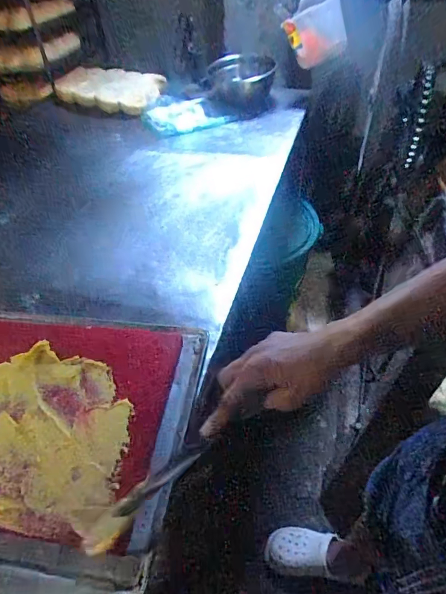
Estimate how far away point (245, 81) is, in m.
1.107
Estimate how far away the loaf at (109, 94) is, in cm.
122.9
